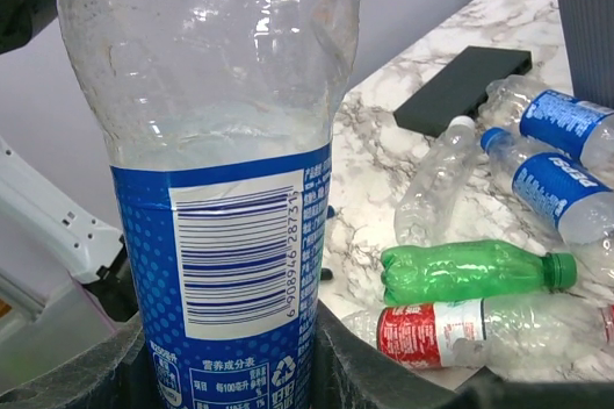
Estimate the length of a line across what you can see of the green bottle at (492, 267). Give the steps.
Real span ≈ 15.9 cm
Edge pixels: (382, 276), (575, 262)
Span in pixels = √((575 - 382)² + (276 - 262)²) = 194 px
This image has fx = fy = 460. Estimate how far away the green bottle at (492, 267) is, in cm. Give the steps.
Distance = focal length · real span / span in pixels = 460 · 15.9 / 194 = 37.7 cm
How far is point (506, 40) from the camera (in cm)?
66.9
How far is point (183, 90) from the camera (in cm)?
7.6
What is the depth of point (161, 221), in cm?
8.1
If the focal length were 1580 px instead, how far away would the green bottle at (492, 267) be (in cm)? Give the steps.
Distance = focal length · real span / span in pixels = 1580 · 15.9 / 194 = 129.5 cm
